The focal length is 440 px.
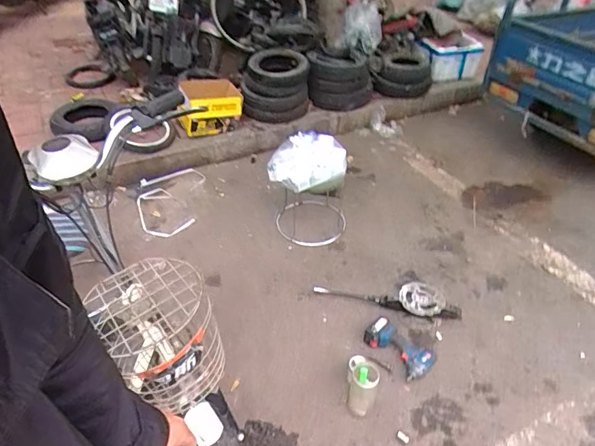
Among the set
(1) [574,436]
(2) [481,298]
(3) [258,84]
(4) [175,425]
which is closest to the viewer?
(4) [175,425]

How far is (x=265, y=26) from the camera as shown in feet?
8.337

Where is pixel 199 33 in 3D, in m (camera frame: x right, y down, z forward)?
(-0.585, -1.134, 2.615)

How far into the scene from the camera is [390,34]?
106.34 inches

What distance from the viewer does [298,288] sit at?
1882 mm

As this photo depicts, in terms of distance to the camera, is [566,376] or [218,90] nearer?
[566,376]

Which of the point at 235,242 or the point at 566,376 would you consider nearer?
the point at 566,376

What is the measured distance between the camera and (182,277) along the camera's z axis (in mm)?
890

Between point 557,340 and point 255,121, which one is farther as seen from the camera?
point 255,121

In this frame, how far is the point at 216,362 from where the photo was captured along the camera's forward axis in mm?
978

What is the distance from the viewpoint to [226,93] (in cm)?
254.1

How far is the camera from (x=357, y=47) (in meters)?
2.671

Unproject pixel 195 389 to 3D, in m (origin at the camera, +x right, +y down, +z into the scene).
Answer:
(-0.228, 0.370, 0.972)

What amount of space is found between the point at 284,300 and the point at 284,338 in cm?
19.3

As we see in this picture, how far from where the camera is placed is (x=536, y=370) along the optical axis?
1.561m

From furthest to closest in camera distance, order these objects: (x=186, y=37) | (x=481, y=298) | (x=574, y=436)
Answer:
(x=186, y=37), (x=481, y=298), (x=574, y=436)

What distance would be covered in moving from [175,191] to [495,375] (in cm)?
171.1

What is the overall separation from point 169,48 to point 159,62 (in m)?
0.128

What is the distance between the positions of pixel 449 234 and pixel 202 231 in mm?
1209

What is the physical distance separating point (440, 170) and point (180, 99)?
6.289 ft

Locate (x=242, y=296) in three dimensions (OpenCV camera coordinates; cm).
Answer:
(-23.2, 31.0, 185.1)

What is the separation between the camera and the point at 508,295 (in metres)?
1.833

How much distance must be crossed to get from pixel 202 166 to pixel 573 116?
6.340 feet
